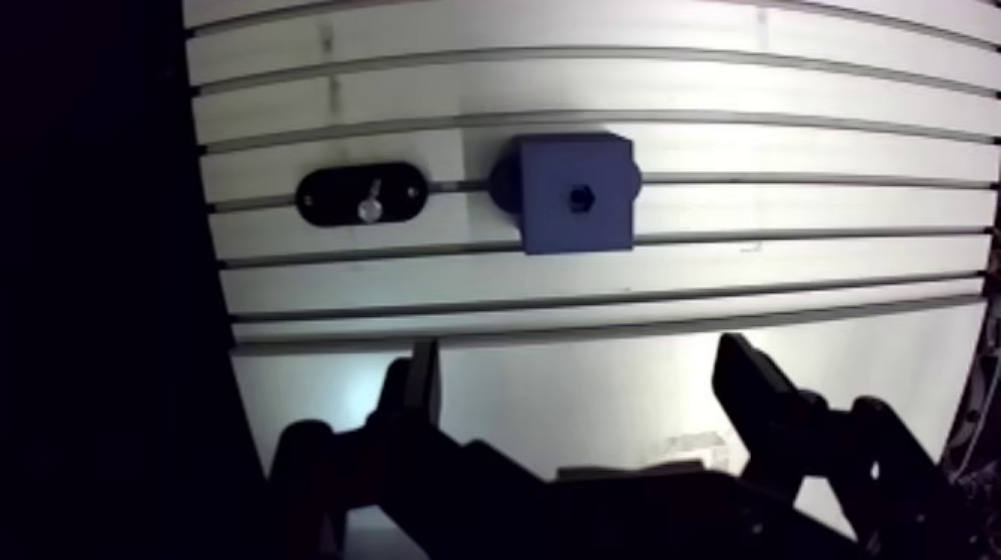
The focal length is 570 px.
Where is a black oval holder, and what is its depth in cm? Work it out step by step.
Position in the image: (407, 191)
Edges: (293, 200), (430, 189)
Apparent size = sqrt((430 - 293)^2 + (200 - 189)^2) = 137 px
Actual size ≈ 10.8 cm
Depth = focal length * actual size / apparent size = 570 * 10.8 / 137 = 44.9 cm
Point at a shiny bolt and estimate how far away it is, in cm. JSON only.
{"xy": [368, 207], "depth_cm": 38.7}
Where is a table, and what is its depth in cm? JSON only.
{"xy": [744, 91], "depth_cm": 40.7}
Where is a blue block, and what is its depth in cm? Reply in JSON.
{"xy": [566, 231], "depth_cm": 37.6}
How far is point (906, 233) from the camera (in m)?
0.448
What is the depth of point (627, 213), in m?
0.372
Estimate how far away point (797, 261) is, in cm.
45.5
